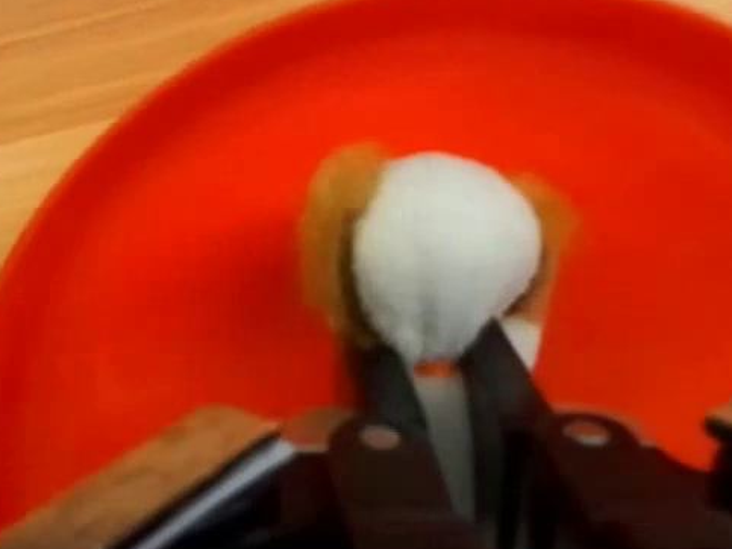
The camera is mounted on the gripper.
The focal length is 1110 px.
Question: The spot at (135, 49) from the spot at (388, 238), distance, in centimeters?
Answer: 6.5

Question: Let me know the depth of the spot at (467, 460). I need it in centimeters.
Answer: 15.1

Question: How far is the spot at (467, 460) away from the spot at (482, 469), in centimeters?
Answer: 0.4

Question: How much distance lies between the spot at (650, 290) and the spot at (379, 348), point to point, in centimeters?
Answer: 7.3

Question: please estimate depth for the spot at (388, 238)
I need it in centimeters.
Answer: 16.8

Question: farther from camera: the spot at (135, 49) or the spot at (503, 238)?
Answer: spot at (135, 49)

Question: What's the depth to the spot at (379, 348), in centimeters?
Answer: 15.8

